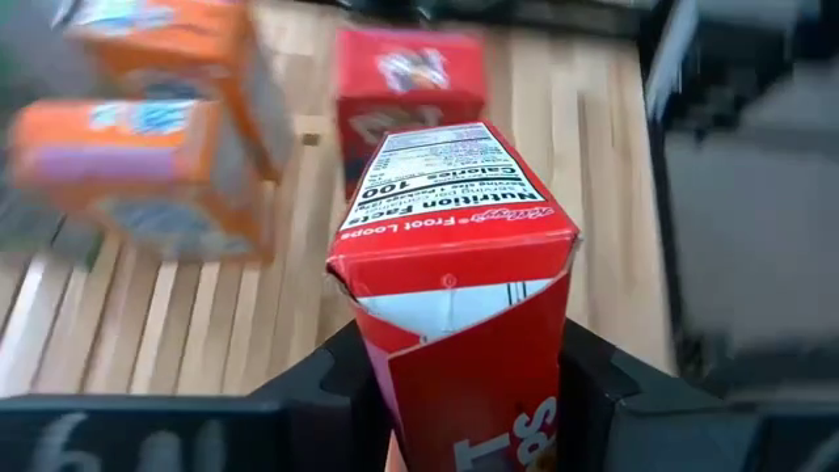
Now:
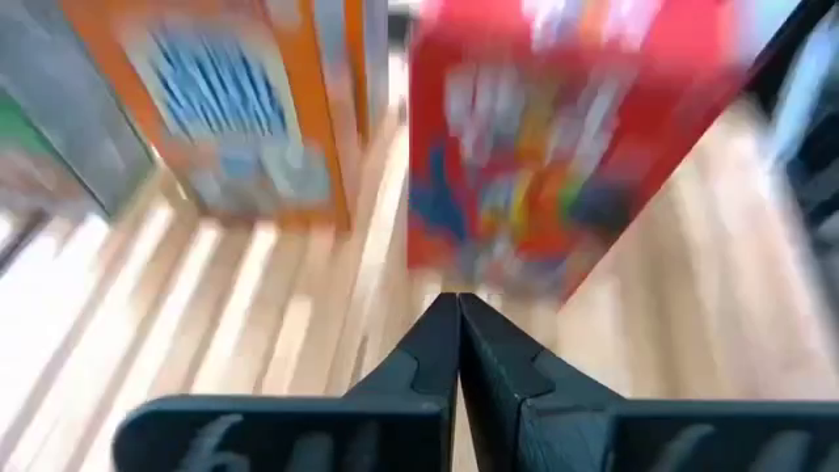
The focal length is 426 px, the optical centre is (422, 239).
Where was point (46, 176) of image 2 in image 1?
[47, 252]
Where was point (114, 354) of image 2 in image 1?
[120, 362]
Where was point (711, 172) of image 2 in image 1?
hidden
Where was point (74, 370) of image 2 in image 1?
[95, 375]
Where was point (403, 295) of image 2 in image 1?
[309, 308]
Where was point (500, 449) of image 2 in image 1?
on the gripper
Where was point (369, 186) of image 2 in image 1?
[283, 225]
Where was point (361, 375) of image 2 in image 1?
[284, 363]
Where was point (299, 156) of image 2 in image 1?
[228, 239]
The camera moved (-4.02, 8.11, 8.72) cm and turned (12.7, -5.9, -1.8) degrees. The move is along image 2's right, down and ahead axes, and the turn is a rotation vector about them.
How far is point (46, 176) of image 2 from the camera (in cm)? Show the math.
Same point in image 1: (47, 252)
Lens distortion: small
Without the rotation = (47, 252) rotated by (-12.7, 5.9, 1.8) degrees = (108, 333)
Shift in y = 333 - 176 = 157 px
Pixels from centre = 333 - 239 = 94 px
Depth = (focal length * move down - pixels from centre * move ahead) / shift = (426 * 8.11 - 94 * 8.72) / 157 = (3454.86 - 819.68) / 157 = 2635.18 / 157 = 16.8 cm
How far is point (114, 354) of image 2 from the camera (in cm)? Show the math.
Same point in image 1: (120, 362)
Lens distortion: small
Without the rotation = (120, 362) rotated by (-12.7, 5.9, 1.8) degrees = (154, 451)
Shift in y = 451 - 354 = 97 px
Pixels from centre = 451 - 239 = 212 px
Depth = (focal length * move down - pixels from centre * move ahead) / shift = (426 * 8.11 - 212 * 8.72) / 97 = (3454.86 - 1848.64) / 97 = 1606.22 / 97 = 16.6 cm
